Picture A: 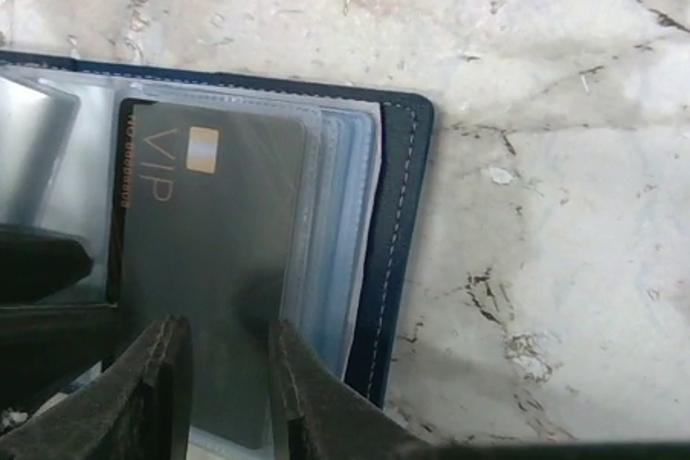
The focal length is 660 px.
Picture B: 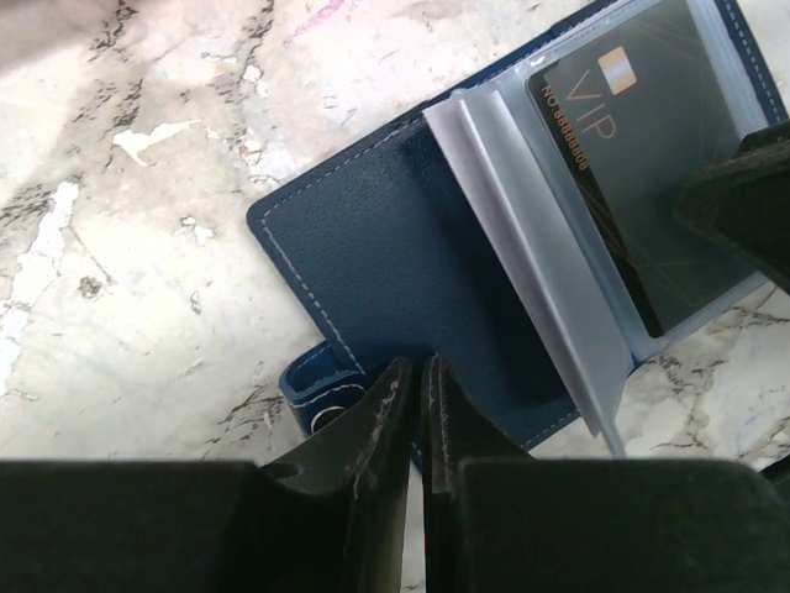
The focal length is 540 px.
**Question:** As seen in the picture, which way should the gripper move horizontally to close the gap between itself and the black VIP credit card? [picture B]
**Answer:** right

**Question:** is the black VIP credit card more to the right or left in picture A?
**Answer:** left

